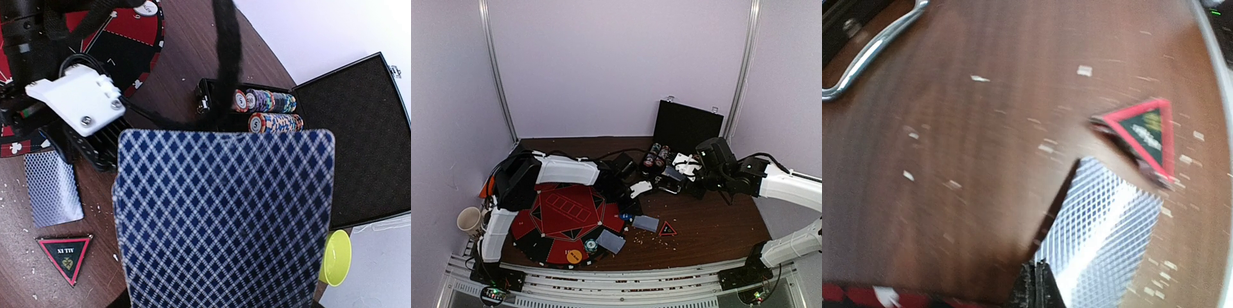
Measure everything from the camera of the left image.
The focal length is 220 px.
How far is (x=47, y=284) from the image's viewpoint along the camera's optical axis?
0.564 ft

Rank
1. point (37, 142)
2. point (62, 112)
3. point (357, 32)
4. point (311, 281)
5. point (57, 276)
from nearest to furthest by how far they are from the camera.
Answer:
point (311, 281), point (62, 112), point (57, 276), point (37, 142), point (357, 32)

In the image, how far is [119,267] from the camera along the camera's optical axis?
0.220 meters

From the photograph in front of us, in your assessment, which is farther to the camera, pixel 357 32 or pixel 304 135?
pixel 357 32

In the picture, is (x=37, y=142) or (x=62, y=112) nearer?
(x=62, y=112)

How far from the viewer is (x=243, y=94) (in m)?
0.352

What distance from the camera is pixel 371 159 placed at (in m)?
0.317

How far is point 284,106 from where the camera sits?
377mm

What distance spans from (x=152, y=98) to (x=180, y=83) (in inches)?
2.26

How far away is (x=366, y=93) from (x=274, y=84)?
0.200 m

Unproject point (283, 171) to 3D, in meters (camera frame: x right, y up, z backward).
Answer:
(0.020, -0.005, -0.055)

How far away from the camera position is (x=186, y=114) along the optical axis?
12.53 inches

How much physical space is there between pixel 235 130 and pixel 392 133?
28.8 centimetres

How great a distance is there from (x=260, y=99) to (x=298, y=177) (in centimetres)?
31.6

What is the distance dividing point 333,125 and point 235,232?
0.394 metres

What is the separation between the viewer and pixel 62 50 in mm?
133

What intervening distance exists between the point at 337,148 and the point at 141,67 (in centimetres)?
36.9

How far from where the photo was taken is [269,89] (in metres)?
0.379

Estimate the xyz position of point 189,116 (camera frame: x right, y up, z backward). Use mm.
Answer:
(-23, 56, -320)

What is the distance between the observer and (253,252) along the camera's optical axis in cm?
5.7

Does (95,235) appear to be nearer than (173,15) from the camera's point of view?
Yes

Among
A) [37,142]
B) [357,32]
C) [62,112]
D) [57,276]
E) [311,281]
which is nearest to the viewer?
[311,281]

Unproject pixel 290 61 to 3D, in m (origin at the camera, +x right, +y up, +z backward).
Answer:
(0.208, 0.230, -0.480)
